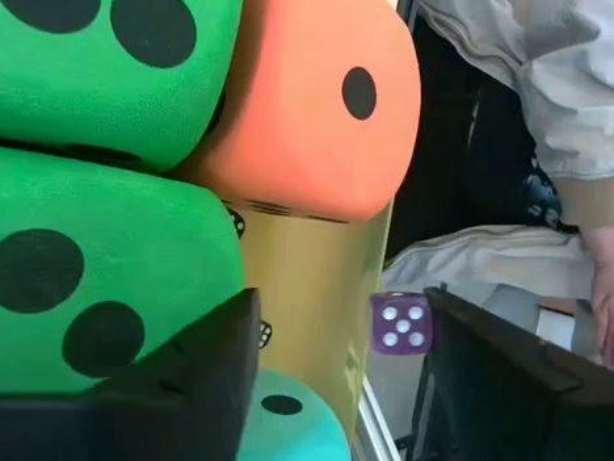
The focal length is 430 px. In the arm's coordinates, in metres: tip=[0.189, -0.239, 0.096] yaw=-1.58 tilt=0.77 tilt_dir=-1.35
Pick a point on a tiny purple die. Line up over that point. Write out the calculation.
Tiny purple die: at (403, 329)
Going straight down, the gripper lands at: (345, 302)
Gap right in the image ~ 0.001 m
Gap up in the image ~ -0.003 m
Image right, in the arm's axes = (cos(yaw), sin(yaw)) = (cos(-1.58), sin(-1.58)) = (-0.009, -1.000)
Image up, in the arm's axes = (-sin(yaw), cos(yaw)) = (1.000, -0.009)
Move = gap right * image right + gap up * image up = 0.001 * (-0.009, -1.000) + (-0.003) * (1.000, -0.009) = (-0.003, -0.001) m
Goal = tip + move = (0.189, -0.239) + (-0.003, -0.001) = (0.186, -0.240) m
Distance to move = sqrt((-0.003)**2 + (-0.001)**2) = 0.003 m
Lined up already (within 0.02 m)? 0.003 < 0.02, so yes
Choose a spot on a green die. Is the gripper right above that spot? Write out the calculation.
Green die: at (76, 68)
Going straight down, the gripper lands at: (345, 302)
Gap right in the image ~ -0.053 m
Gap up in the image ~ 0.054 m
Image right, in the arm's axes = (cos(yaw), sin(yaw)) = (cos(-1.58), sin(-1.58)) = (-0.009, -1.000)
Image up, in the arm's axes = (-sin(yaw), cos(yaw)) = (1.000, -0.009)
Move = gap right * image right + gap up * image up = -0.053 * (-0.009, -1.000) + 0.054 * (1.000, -0.009) = (0.054, 0.053) m
Goal = tip + move = (0.189, -0.239) + (0.054, 0.053) = (0.243, -0.186) m
Distance to move = sqrt(0.054**2 + 0.053**2) = 0.076 m
Lined up (within 0.02 m)? 0.076 >= 0.02, so no
